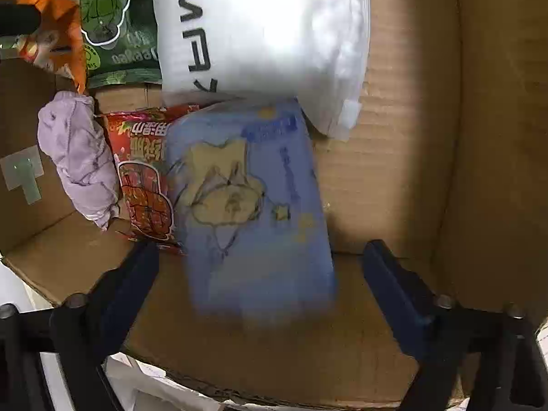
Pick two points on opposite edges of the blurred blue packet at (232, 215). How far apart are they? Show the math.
True size ~ 7.1 cm
Edges: (172, 227), (320, 200)
Size in the image = sqrt((320 - 172)**2 + (227 - 200)**2) = 150 px
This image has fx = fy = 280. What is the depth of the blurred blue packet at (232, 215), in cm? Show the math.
Distance from the camera = focal length * true size / size in the image = 280 * 7.1 / 150 = 13.3 cm
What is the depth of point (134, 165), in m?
0.15
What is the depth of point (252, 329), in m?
0.11
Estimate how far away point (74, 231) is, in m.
0.20
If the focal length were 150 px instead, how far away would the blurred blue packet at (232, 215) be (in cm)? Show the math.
Distance from the camera = focal length * true size / size in the image = 150 * 7.1 / 150 = 7.1 cm
